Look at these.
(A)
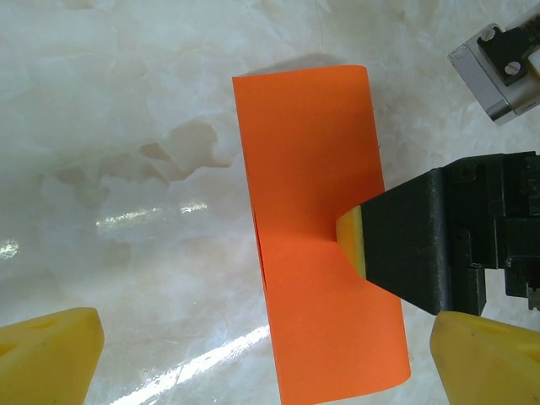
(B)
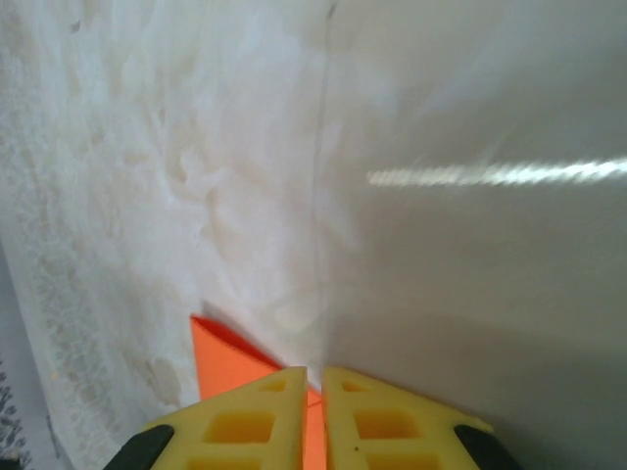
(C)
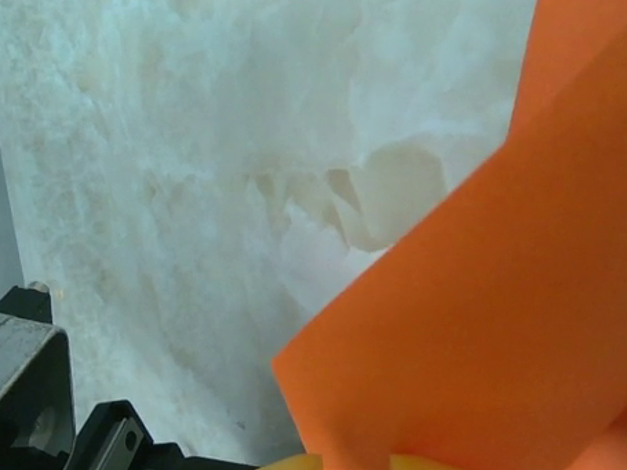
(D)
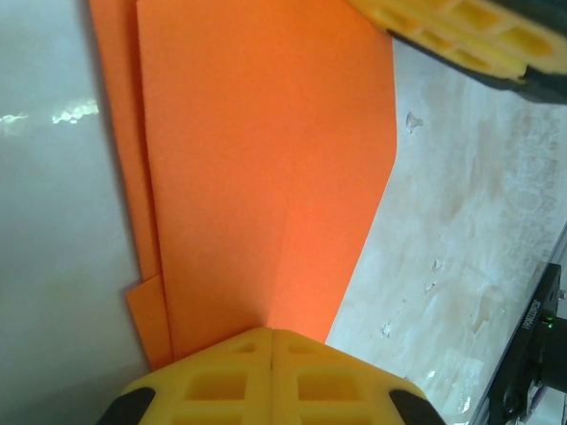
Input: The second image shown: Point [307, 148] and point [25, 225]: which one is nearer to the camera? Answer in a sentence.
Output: When point [307, 148] and point [25, 225] are compared by distance to the camera, the closer is point [307, 148].
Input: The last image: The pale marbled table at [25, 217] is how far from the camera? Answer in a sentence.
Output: Relative to the camera, the pale marbled table at [25, 217] sits at a depth of 55mm.
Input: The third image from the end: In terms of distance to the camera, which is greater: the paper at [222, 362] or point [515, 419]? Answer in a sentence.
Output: In terms of distance to the camera, between the paper at [222, 362] and point [515, 419] the larger belongs to the paper at [222, 362].
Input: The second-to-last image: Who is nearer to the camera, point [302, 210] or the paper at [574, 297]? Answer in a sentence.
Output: Point [302, 210] and the paper at [574, 297] differ in depth, and the closer of them is the paper at [574, 297].
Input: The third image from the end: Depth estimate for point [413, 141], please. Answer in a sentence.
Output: From the lens, point [413, 141] is about 67mm away.
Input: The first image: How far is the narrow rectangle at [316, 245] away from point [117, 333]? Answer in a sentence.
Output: The distance from the narrow rectangle at [316, 245] to point [117, 333] is 114mm.
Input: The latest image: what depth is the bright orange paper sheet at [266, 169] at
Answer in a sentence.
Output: The camera is separated from the bright orange paper sheet at [266, 169] by 87mm.
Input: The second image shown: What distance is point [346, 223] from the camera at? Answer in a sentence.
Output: Point [346, 223] is at a depth of 82mm.
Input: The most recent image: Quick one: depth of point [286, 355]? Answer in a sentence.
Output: The scene depth at point [286, 355] is 76mm.
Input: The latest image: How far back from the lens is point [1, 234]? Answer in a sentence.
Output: The picture puts point [1, 234] at a depth of 53mm.
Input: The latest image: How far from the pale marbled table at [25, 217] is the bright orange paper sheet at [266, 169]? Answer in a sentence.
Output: The bright orange paper sheet at [266, 169] and the pale marbled table at [25, 217] sit about 49mm from each other.
